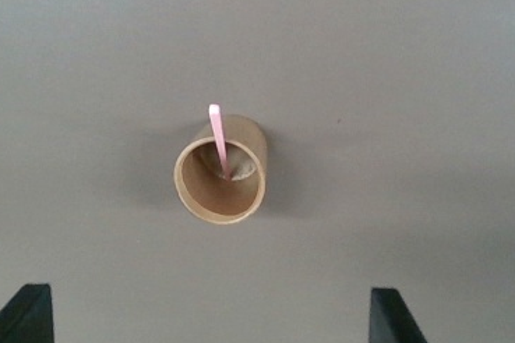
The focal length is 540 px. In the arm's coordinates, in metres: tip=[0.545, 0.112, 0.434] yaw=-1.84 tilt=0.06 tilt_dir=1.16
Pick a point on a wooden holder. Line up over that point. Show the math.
Wooden holder: at (218, 200)
Going straight down, the gripper lands at: (263, 115)
Error right in the image ≈ -0.043 m
Error up in the image ≈ -0.076 m
Image right, in the arm's axes = (cos(yaw), sin(yaw)) = (cos(-1.84), sin(-1.84)) = (-0.266, -0.964)
Image up, in the arm's axes = (-sin(yaw), cos(yaw)) = (0.964, -0.266)
Move = error right × image right + error up × image up = -0.043 × (-0.266, -0.964) + (-0.076) × (0.964, -0.266) = (-0.062, 0.062) m
Goal = tip + move = (0.545, 0.112) + (-0.062, 0.062) = (0.483, 0.174) m
Length of the move = √((-0.062)² + 0.062²) = 0.088 m
Lined up before the move (within 0.02 m)? 0.088 ≥ 0.02, so no
